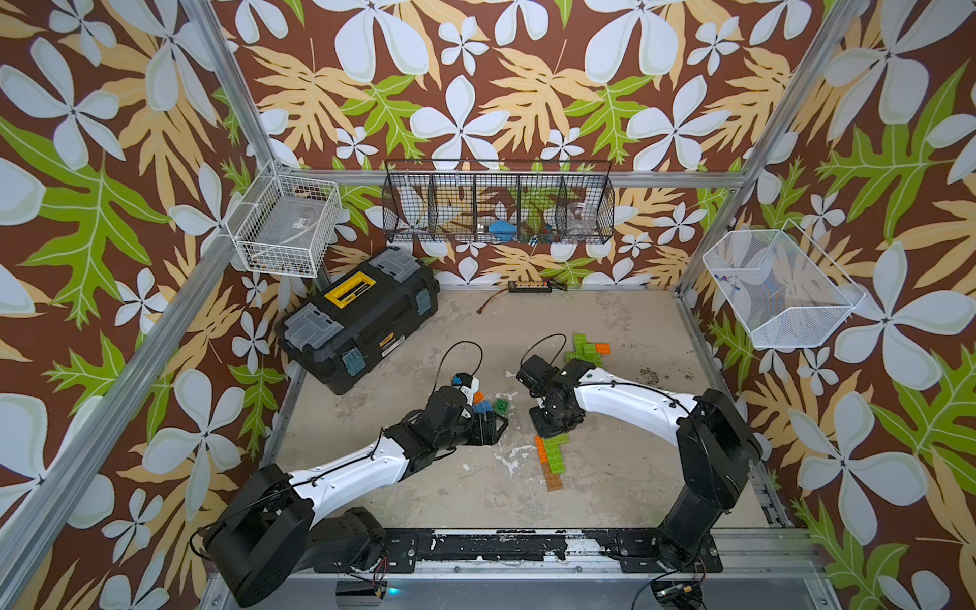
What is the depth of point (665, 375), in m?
1.030
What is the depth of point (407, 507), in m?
0.816
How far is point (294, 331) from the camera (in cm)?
89.2
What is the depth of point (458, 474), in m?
0.860
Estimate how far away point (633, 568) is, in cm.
73.9
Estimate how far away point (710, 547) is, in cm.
76.0
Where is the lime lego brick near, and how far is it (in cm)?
(555, 456), 86.9 cm
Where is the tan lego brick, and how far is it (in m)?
(554, 484), 0.842 m
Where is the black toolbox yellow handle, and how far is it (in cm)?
(345, 328), 89.5 cm
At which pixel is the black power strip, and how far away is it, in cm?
(514, 285), 123.1 cm
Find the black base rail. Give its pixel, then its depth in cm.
(631, 551), 75.5 cm
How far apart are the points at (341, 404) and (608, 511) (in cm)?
69.5
